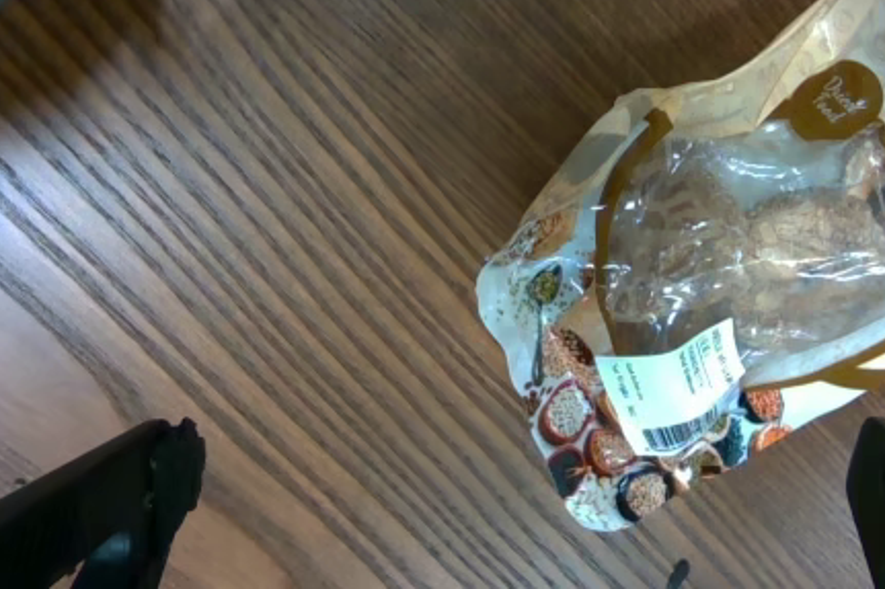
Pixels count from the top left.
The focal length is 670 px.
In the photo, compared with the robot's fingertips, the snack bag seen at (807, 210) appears higher.
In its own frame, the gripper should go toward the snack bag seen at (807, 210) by 73 millimetres to the right and 1 millimetre up.
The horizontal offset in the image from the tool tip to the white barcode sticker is 40 millimetres to the right.
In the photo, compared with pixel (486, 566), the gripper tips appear higher.
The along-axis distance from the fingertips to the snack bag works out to 81 millimetres.
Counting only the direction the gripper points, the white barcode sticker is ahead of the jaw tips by 72 millimetres.
